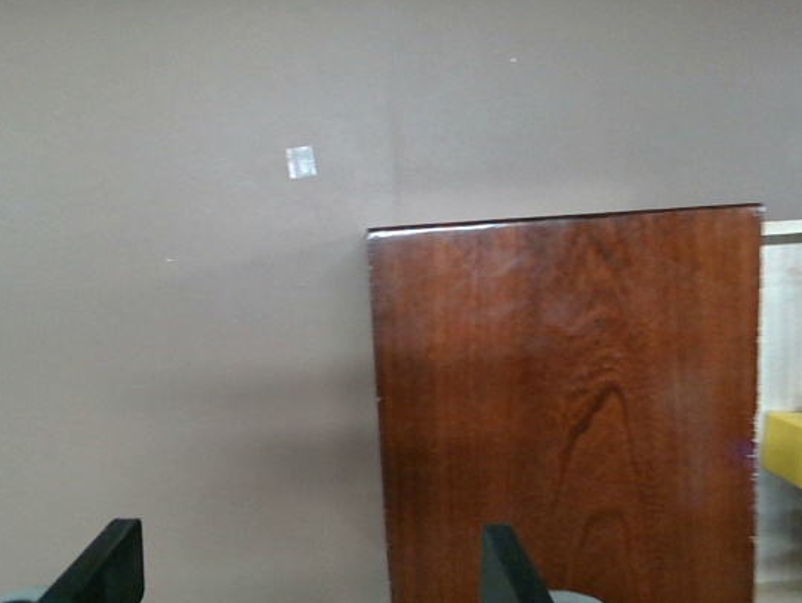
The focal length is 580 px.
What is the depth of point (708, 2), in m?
0.545
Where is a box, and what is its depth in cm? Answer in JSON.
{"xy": [796, 451], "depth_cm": 43.9}
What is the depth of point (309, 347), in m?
0.593
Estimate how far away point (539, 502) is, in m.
0.392
